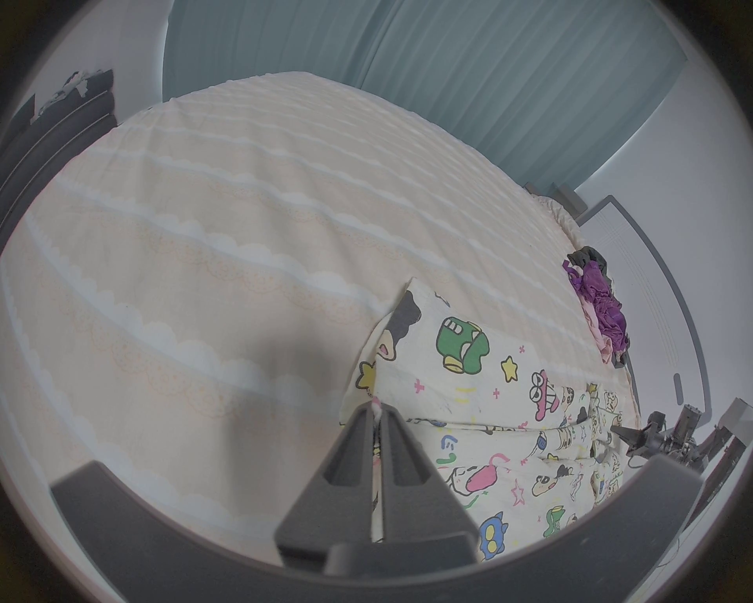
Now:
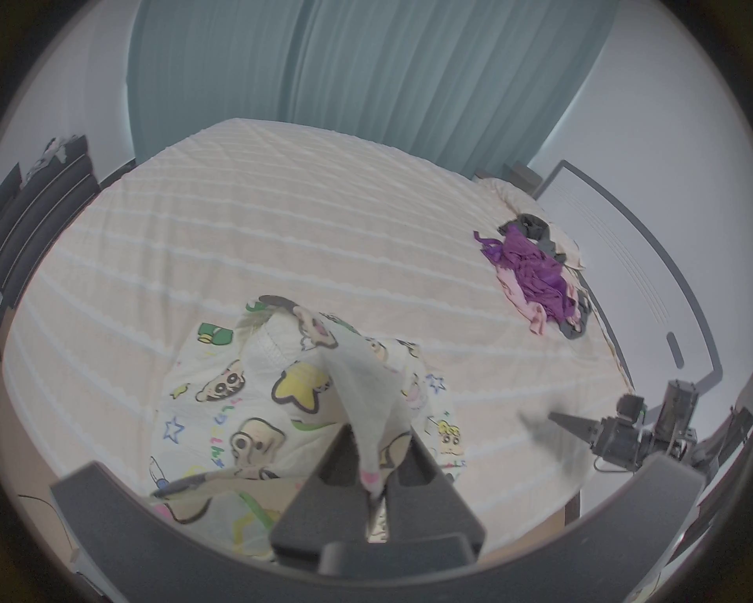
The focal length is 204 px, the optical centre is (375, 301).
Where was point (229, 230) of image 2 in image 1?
[408, 209]
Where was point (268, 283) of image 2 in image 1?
[489, 303]
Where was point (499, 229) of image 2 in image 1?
[569, 256]
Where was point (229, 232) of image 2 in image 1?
[410, 213]
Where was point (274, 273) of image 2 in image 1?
[488, 289]
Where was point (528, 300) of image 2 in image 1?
[602, 333]
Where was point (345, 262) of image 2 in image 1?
[523, 285]
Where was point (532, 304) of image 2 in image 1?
[604, 337]
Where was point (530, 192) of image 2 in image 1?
[575, 216]
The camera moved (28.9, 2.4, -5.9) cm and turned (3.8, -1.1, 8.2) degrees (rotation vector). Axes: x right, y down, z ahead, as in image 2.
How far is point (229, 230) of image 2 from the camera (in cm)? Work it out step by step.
Match in image 1: (408, 209)
Lens distortion: too large to triangulate
Depth by eye ≈ 30.2 cm
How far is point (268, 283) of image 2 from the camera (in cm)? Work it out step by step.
Match in image 1: (489, 303)
Lens distortion: too large to triangulate
Depth by eye ≈ 27.2 cm
